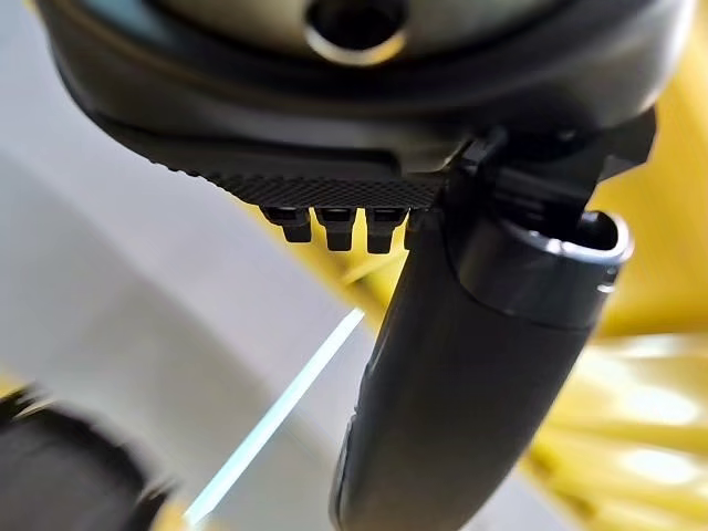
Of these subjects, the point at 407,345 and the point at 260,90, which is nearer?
the point at 260,90

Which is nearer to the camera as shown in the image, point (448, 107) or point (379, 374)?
point (448, 107)

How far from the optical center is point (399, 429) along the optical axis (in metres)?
0.073

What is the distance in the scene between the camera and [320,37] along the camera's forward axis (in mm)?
41

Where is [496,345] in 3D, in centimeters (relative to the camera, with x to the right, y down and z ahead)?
(2.4, 1.1, 6.1)

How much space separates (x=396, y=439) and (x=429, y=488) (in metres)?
0.017

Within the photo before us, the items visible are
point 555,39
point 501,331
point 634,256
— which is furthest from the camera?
point 634,256

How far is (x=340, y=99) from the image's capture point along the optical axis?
46mm

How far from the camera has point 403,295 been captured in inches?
2.69

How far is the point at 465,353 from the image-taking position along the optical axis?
0.207 feet

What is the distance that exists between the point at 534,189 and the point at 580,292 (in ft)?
0.061

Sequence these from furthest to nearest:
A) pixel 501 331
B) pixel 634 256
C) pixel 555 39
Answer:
pixel 634 256 → pixel 501 331 → pixel 555 39

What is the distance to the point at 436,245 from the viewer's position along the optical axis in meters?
0.061

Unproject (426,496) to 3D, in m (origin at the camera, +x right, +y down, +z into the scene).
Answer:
(0.014, 0.051, 0.081)

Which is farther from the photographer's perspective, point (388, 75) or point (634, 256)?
point (634, 256)

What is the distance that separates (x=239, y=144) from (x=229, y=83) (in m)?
0.012

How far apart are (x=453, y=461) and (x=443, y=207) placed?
0.055 meters

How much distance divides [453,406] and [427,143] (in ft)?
0.165

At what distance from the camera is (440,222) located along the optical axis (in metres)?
0.060

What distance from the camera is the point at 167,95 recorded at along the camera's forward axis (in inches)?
1.78

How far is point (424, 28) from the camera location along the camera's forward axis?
0.131 ft

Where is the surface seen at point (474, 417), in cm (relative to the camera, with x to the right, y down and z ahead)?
(2.2, 2.7, 6.8)
